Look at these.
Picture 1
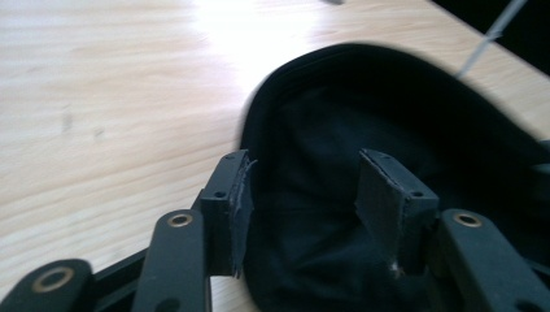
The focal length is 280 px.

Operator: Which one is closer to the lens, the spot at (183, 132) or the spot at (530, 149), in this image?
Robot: the spot at (530, 149)
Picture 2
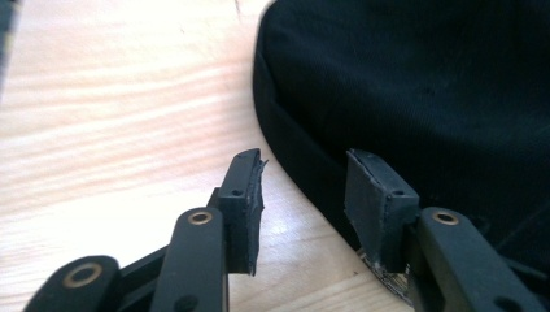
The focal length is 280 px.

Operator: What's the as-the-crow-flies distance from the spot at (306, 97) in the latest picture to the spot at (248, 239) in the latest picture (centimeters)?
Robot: 7.8 cm
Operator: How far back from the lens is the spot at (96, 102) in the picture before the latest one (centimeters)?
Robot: 23.8 cm
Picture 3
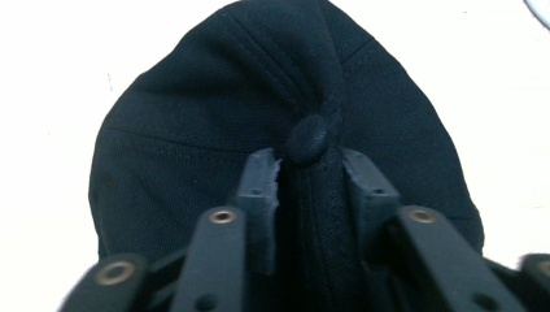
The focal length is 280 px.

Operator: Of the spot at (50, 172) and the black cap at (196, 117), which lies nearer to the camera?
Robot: the black cap at (196, 117)
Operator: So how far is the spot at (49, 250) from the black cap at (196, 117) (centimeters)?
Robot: 11.1 cm
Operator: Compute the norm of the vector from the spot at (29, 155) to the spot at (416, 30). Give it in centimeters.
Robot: 27.8 cm
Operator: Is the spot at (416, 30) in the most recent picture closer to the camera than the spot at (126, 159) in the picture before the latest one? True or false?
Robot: false
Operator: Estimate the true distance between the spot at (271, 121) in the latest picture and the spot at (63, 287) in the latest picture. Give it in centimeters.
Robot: 14.0 cm
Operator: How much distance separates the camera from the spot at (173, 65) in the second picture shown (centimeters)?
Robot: 17.7 cm
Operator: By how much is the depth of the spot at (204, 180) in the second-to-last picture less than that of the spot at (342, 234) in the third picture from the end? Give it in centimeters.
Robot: 4.7 cm
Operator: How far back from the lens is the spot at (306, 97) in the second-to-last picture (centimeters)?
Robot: 13.2 cm
